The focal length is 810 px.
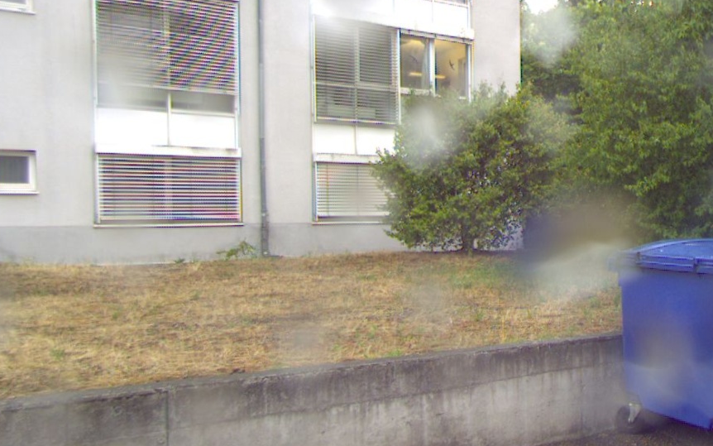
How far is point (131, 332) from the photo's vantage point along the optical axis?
641cm

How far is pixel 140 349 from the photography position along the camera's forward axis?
562 centimetres

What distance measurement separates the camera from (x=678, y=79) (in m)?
8.99

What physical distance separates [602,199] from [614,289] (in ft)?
18.6

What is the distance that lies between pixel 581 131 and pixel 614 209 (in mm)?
1115

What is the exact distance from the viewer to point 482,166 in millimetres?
14800

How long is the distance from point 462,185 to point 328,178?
15.7ft

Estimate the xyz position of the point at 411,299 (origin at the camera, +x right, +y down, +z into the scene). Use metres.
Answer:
(0.56, 0.73, 8.20)

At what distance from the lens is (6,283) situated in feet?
34.5

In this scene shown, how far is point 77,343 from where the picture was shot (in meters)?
6.01

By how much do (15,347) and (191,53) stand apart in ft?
38.9

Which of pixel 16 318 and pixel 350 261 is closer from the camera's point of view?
pixel 16 318

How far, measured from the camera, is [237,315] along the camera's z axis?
23.3 feet

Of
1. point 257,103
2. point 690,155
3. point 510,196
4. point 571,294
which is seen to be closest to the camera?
point 571,294

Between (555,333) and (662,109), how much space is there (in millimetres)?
5665

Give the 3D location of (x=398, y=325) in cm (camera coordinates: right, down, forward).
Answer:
(34, 76, 638)

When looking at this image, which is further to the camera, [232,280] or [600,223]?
[600,223]

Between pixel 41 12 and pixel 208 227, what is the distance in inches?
185

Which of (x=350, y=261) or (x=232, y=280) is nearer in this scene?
(x=232, y=280)

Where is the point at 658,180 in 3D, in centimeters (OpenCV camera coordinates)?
(407, -55, 1050)

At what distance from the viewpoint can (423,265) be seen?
40.4 feet

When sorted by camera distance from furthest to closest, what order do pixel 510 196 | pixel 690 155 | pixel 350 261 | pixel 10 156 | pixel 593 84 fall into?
pixel 10 156 → pixel 510 196 → pixel 350 261 → pixel 593 84 → pixel 690 155

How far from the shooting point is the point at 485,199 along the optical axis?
47.0ft
